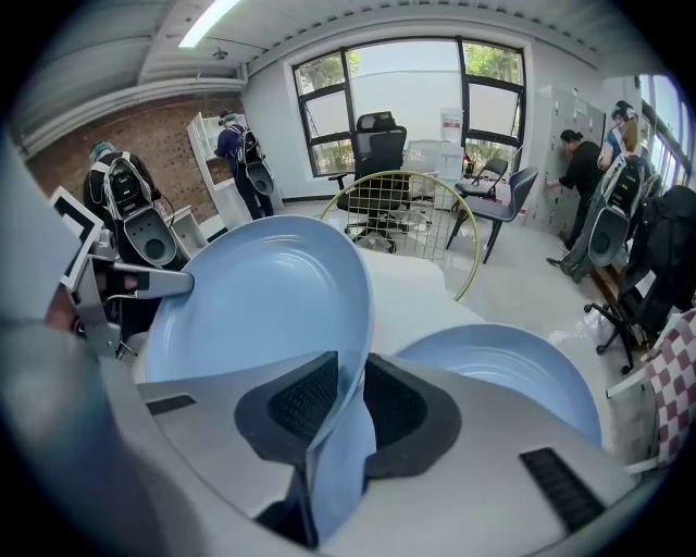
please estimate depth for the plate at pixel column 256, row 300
The plate at pixel column 256, row 300 sits about 15 centimetres away.
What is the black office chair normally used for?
It is used for sitting on, usually at a desk.
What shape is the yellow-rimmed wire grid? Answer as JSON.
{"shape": "round"}
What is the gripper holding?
a blue plate
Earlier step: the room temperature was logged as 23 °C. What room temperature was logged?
23 °C
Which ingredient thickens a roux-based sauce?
flour
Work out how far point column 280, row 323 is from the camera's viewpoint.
14 centimetres, roughly.
